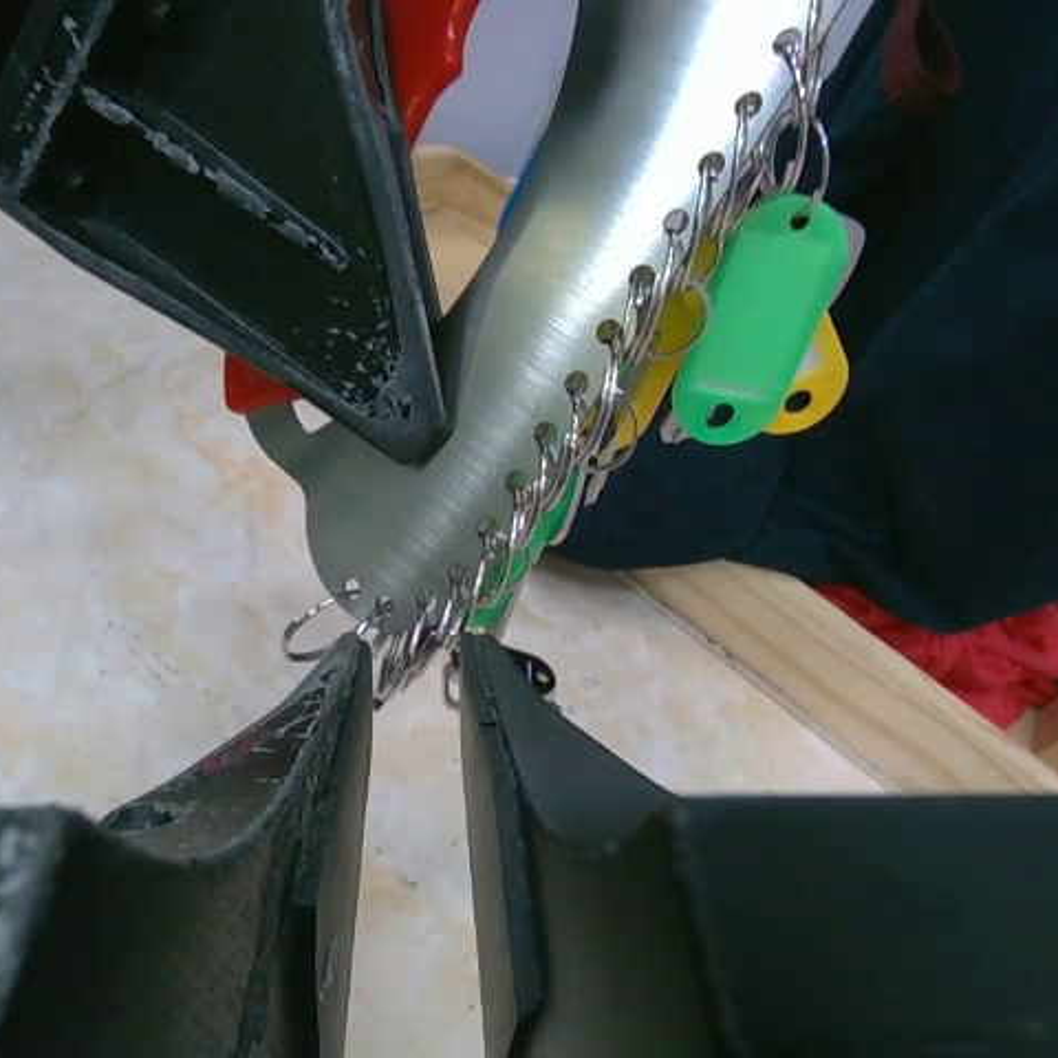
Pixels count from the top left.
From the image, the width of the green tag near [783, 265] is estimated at 0.8 inches.
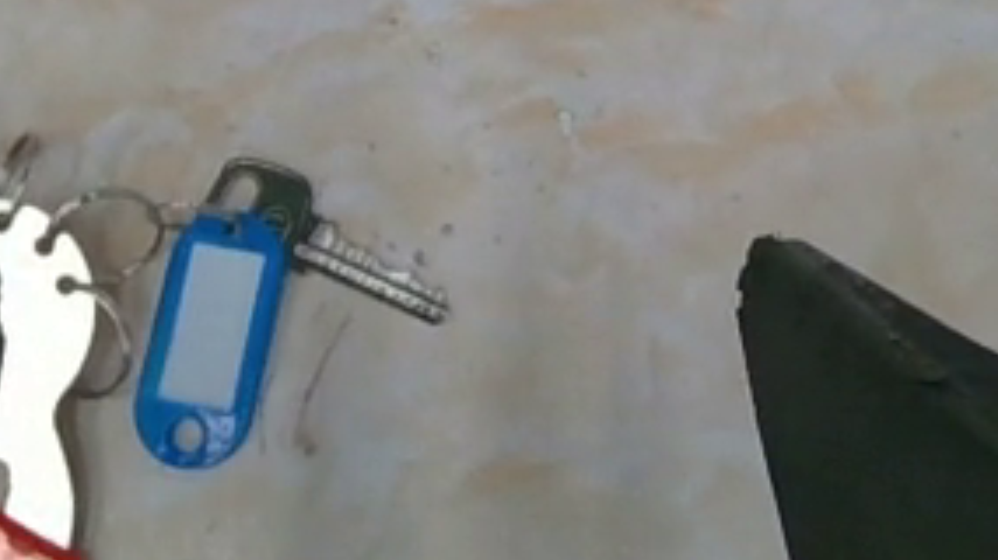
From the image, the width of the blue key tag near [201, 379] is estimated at 0.9 inches.
